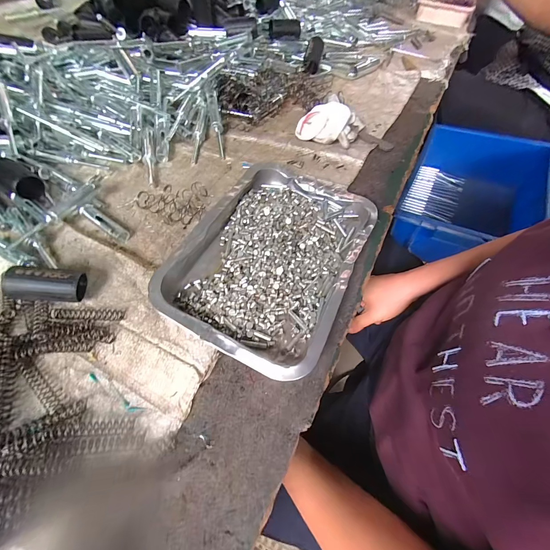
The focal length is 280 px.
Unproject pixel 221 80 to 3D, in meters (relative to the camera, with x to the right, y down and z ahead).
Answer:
(-0.094, -0.339, 0.471)

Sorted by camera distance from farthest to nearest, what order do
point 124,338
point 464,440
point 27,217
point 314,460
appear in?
point 27,217, point 314,460, point 124,338, point 464,440

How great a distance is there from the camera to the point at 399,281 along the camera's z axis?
0.400m

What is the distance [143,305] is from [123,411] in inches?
4.10

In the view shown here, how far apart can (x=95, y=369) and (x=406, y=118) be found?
617 millimetres

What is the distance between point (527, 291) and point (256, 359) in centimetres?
22.1

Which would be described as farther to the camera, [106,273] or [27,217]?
[27,217]

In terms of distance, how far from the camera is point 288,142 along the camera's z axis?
1.502ft

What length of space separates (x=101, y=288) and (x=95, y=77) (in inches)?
16.79

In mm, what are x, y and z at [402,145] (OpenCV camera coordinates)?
(215, -219, 465)

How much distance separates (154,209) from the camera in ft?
1.223

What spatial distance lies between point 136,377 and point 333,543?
0.240m

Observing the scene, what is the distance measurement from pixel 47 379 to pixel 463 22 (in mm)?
1134

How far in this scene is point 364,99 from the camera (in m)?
0.531

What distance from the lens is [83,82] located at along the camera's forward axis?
47.5 cm

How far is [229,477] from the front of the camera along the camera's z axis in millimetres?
232

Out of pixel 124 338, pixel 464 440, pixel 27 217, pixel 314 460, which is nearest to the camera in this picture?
pixel 464 440

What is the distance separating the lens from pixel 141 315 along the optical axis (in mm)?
298

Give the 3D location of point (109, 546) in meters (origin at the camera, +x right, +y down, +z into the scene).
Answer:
(-0.120, 0.196, 0.201)

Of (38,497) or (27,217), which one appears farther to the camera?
(27,217)

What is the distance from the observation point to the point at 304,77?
0.519 meters

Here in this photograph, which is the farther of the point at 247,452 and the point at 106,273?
the point at 106,273

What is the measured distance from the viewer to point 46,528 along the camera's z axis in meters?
0.195
